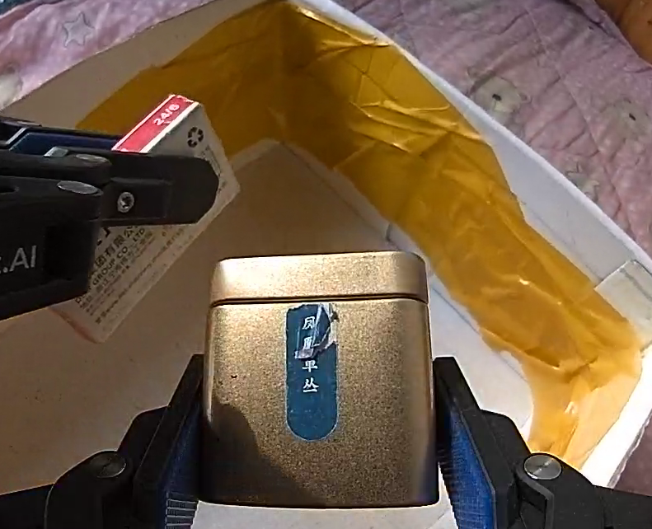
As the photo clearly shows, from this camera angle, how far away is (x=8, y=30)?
1.046 ft

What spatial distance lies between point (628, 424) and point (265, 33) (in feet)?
0.729

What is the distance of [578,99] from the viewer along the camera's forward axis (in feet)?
1.170

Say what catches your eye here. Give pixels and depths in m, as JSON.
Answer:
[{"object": "gold tin", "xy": [316, 374], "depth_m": 0.094}]

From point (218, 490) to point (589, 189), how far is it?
319 mm

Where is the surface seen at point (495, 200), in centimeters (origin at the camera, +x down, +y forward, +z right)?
(-2.5, 19.4, 6.8)

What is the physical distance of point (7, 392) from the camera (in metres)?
0.224

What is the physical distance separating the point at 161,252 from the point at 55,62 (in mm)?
294

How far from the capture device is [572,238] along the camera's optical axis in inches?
6.76

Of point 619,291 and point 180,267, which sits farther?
point 180,267

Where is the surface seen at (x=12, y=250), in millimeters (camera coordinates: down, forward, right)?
(-1, 56, -40)

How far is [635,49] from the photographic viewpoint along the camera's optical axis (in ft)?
1.369

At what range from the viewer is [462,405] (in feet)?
0.316

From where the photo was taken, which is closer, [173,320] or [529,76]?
[173,320]

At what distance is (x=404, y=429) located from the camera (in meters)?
0.090

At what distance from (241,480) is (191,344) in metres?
0.164

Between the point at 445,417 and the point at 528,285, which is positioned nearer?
the point at 445,417

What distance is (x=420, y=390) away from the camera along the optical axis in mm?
93
